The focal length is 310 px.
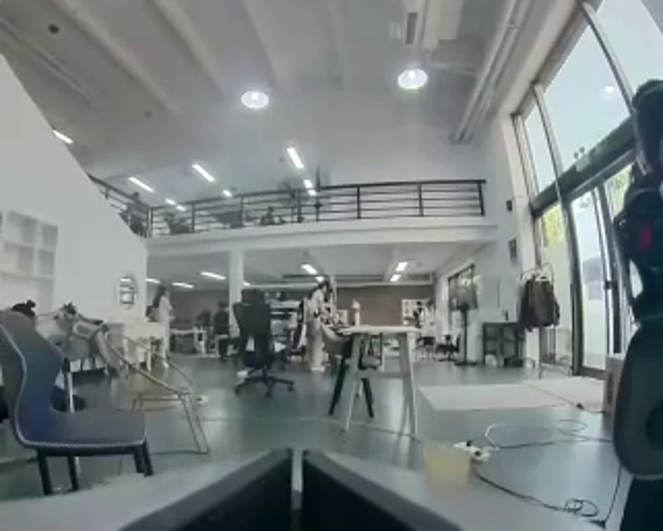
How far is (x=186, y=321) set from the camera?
6.628 metres

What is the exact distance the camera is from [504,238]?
17.612 ft

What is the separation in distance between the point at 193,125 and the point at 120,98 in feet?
5.804

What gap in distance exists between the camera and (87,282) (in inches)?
132.24

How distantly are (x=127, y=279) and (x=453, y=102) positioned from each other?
715.3 cm

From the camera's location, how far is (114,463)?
4.173 feet

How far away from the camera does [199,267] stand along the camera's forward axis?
6556mm

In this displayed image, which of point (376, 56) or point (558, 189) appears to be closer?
point (558, 189)

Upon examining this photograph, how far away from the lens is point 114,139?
6724mm

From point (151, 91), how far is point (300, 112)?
3.189 metres

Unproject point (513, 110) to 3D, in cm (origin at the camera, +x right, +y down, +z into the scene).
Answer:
(329.6, -283.3, 505.6)

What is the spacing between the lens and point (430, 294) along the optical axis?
7806mm

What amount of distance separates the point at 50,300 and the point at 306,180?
211.47 inches

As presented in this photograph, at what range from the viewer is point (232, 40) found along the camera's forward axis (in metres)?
5.004

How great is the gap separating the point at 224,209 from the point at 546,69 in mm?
6771

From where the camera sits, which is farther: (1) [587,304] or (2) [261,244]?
(2) [261,244]

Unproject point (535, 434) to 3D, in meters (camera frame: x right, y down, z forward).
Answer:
(1.426, 1.112, 1.757)

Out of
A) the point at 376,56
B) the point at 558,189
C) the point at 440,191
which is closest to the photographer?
the point at 558,189

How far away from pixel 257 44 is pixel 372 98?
8.464 ft

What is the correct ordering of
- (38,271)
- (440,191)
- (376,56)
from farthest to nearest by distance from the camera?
(440,191)
(376,56)
(38,271)

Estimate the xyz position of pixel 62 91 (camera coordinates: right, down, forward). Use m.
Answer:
(-5.697, -3.994, 4.981)

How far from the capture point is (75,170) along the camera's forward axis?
128.12 inches

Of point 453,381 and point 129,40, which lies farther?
point 129,40
